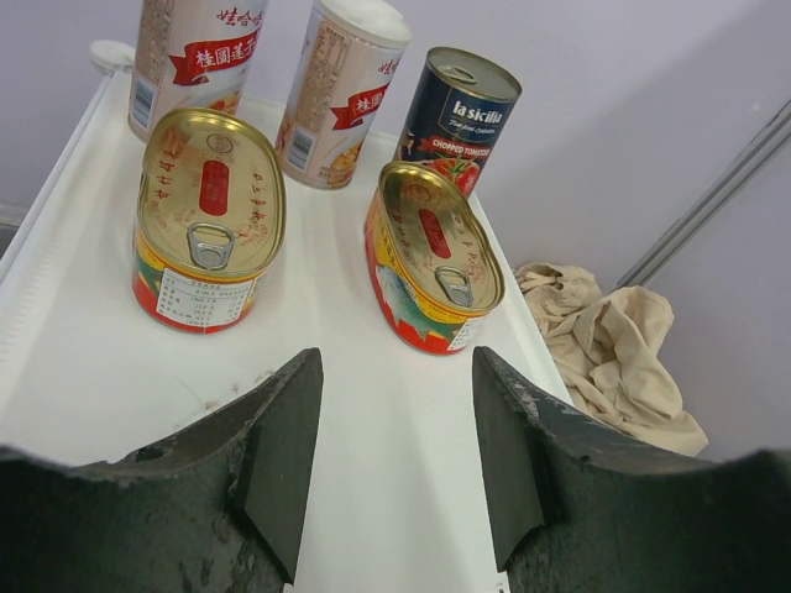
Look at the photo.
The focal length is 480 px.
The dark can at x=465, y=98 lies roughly 242 mm from the fingertips.
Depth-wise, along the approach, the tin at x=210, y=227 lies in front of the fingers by 93 mm.
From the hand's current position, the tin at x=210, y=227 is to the left.
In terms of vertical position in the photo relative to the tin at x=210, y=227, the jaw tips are further down.
